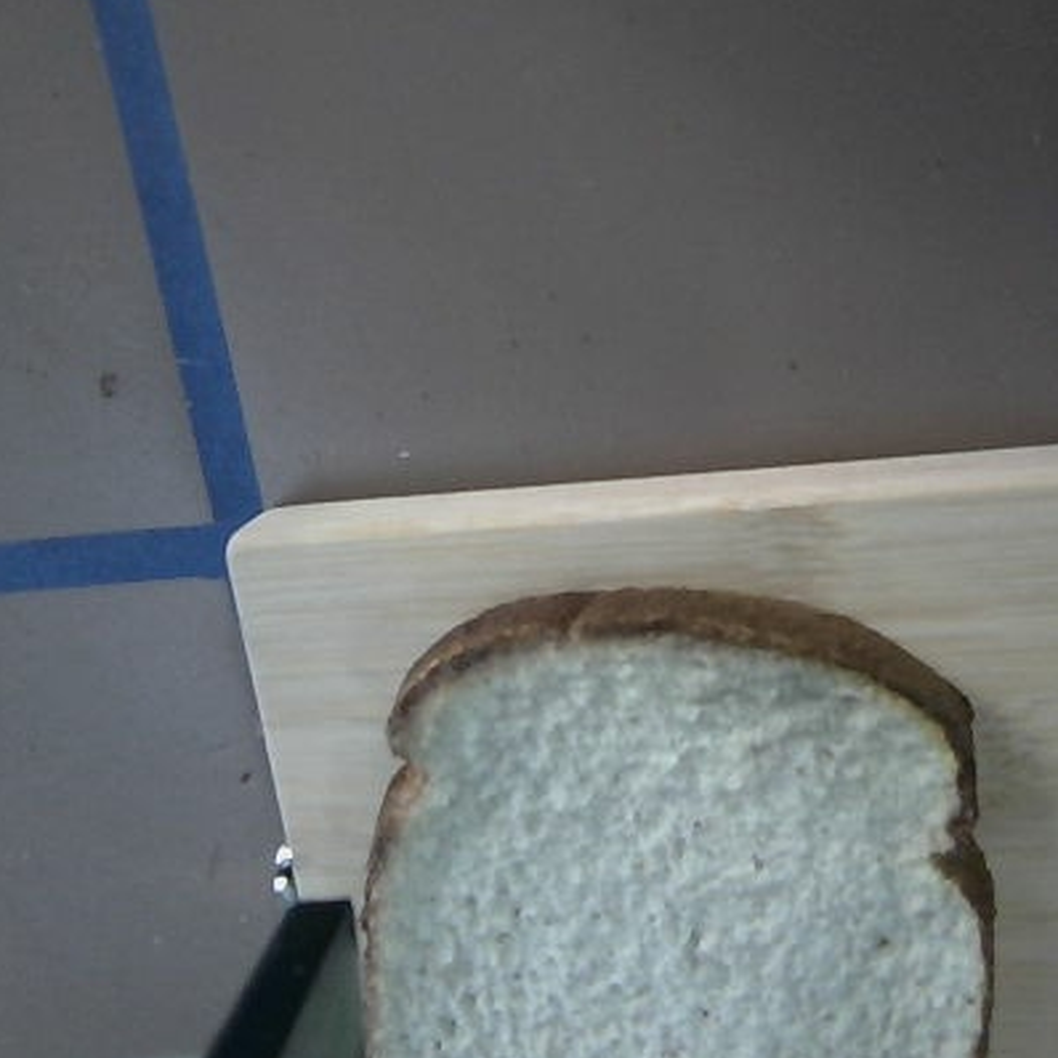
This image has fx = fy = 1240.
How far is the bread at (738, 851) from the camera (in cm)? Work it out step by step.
Real size ≈ 9.5 cm
Edges: (373, 851), (979, 851)
Apparent size = 979 - 373 = 606 px
Depth = focal length × real size / apparent size = 1240 × 9.5 / 606 = 19.4 cm
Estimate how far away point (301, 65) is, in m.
0.195
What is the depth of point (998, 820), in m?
0.195
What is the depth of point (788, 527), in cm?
18.7
